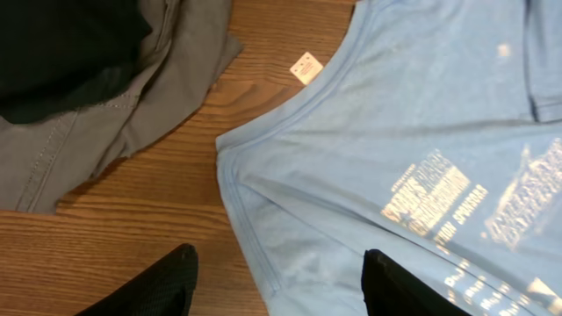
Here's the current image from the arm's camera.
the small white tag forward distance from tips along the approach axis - 9 inches
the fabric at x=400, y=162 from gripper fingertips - 9 inches
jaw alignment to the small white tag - 1 inch to the right and 1 inch up
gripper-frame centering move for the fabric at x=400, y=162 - 5 inches right, 2 inches down
